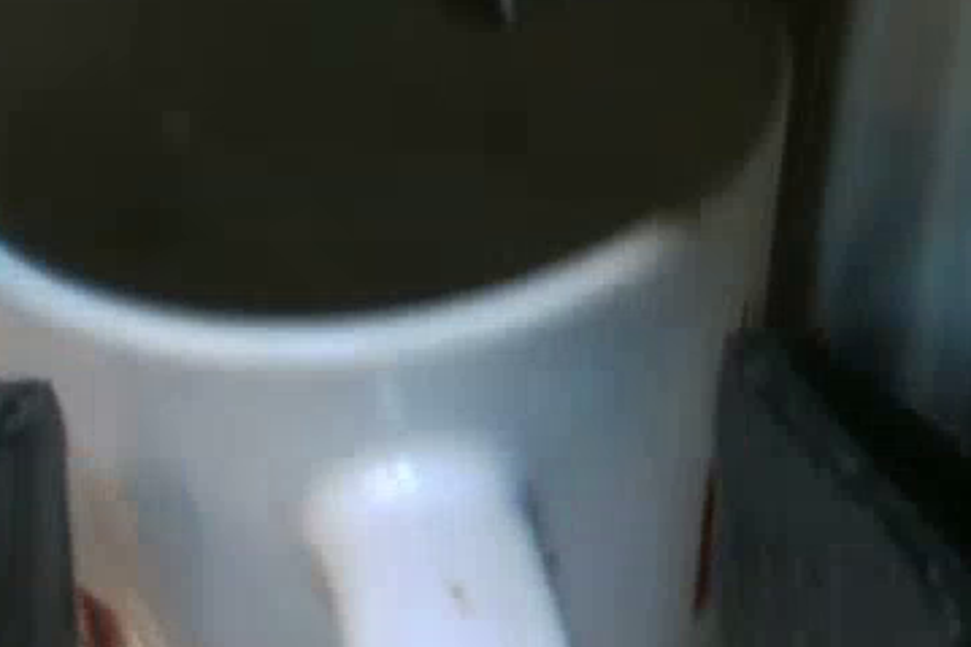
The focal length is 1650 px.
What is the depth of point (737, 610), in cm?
11.4
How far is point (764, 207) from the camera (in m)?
0.142
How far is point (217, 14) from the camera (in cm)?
14.3
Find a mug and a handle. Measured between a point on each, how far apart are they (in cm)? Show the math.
Mug: pixel (374, 277), depth ≈ 12.6 cm
Handle: pixel (453, 634), depth ≈ 11.4 cm
Difference across the image ≈ 2.4 cm
Depth difference = 12.6 − 11.4 = 1.2 cm
Straight-line distance = √(difference across the image² + depth difference²) = √(2.4² + 1.2²) = 2.7 cm
